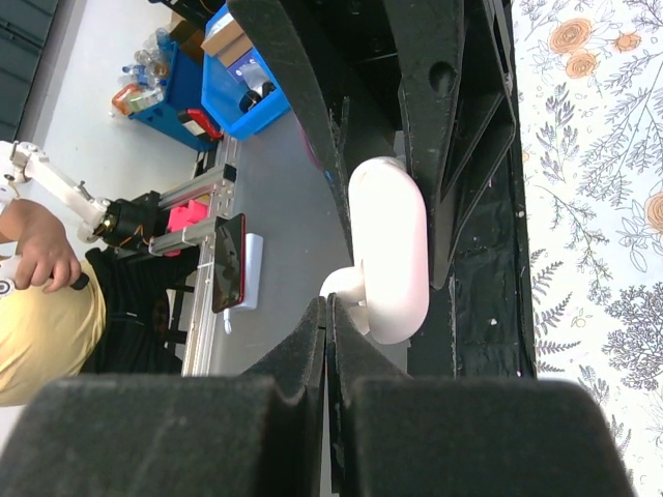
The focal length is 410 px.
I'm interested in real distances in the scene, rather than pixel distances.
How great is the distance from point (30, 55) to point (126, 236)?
166.8 centimetres

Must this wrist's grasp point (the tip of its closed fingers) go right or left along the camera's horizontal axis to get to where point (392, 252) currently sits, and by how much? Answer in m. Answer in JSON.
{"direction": "right", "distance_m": 0.021}

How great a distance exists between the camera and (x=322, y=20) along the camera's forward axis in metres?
0.144

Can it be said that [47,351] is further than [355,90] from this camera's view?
Yes

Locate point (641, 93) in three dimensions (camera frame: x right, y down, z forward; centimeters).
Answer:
(27.8, -14.3, 36.2)

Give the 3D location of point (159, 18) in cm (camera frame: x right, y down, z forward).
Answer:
(-103.2, -140.3, 240.4)

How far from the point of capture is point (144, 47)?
7.059 ft

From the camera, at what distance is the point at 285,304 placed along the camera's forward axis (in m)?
0.599

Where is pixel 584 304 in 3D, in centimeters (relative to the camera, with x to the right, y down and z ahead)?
(21.9, 4.5, 34.8)

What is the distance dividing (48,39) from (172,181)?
0.881 metres

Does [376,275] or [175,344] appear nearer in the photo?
[376,275]

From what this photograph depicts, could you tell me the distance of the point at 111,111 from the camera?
7.104 feet

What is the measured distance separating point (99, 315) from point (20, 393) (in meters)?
0.219

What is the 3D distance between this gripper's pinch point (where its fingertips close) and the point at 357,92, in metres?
0.086

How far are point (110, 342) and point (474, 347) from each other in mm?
923

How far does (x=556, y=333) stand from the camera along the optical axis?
0.357 metres

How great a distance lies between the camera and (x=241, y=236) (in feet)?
2.159

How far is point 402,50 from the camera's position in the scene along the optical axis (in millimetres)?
123

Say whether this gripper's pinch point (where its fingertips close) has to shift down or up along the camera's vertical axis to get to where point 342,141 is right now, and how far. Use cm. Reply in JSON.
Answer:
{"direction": "up", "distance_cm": 6.2}

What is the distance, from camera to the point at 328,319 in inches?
4.64

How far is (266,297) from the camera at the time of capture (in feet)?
2.075

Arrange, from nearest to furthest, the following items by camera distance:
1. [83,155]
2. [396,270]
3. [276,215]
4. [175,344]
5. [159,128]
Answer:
[396,270] → [276,215] → [175,344] → [83,155] → [159,128]

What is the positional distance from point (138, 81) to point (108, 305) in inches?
61.40

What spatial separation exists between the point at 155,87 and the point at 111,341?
152.4 cm

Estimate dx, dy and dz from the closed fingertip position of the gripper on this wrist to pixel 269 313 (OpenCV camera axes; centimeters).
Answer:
(-9.3, 7.2, 46.8)

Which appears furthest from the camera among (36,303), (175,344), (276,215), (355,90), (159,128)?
(159,128)

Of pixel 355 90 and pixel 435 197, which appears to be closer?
pixel 435 197
